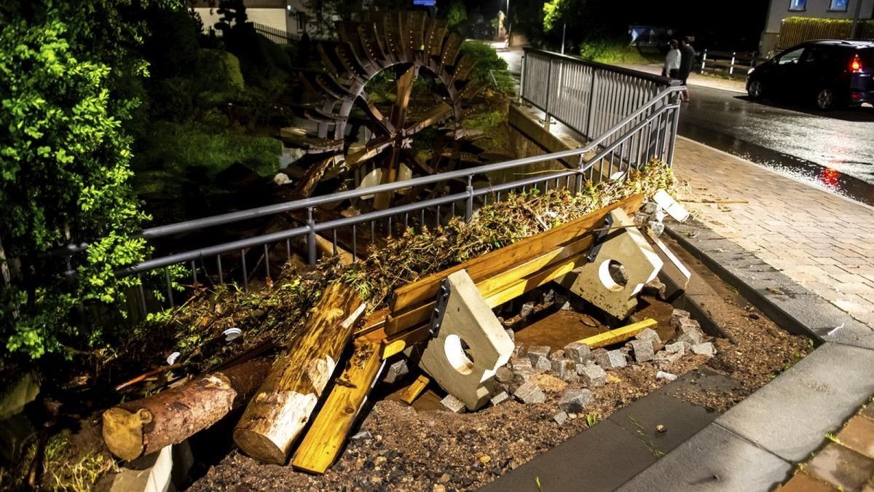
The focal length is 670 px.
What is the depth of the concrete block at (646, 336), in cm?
519.7
